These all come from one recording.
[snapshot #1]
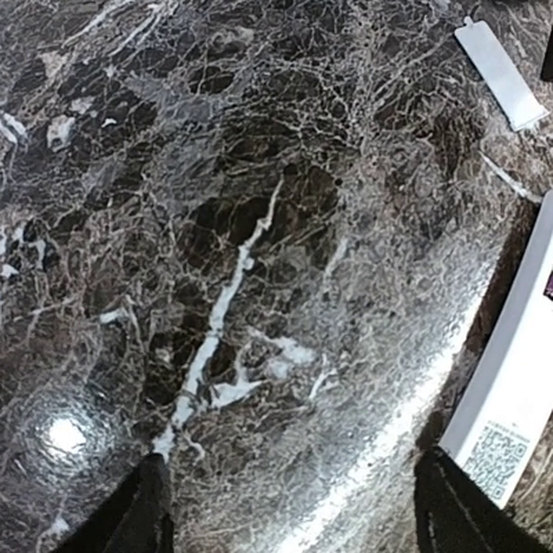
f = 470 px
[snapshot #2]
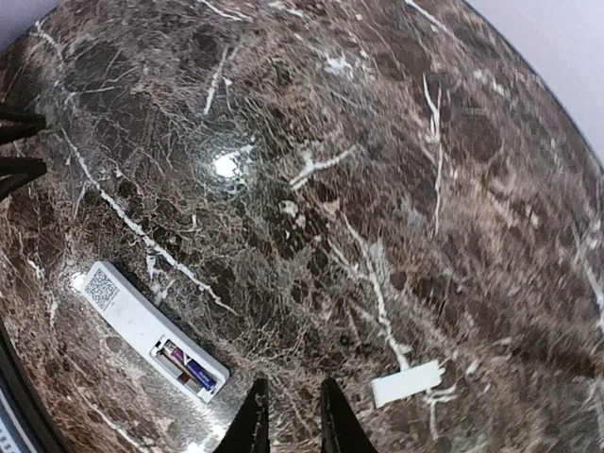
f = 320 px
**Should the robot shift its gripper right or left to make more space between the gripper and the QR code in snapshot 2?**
right

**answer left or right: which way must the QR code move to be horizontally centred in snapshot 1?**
left

